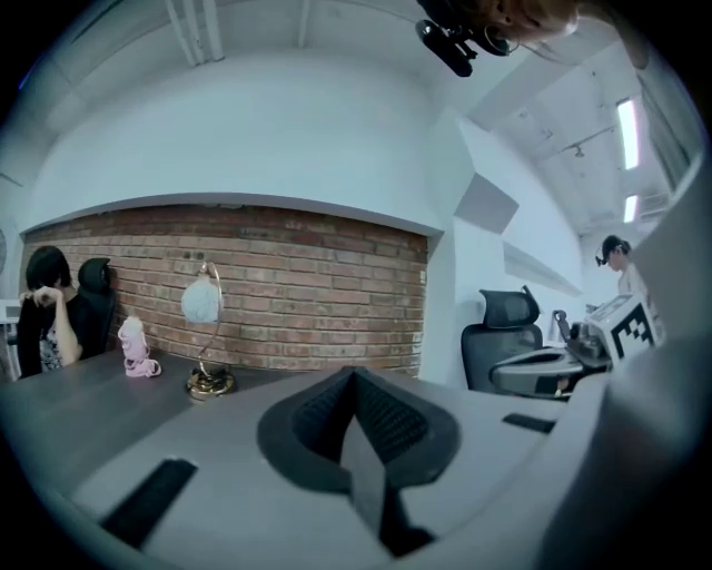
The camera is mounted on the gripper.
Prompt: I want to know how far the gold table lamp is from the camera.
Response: about 38.2 centimetres

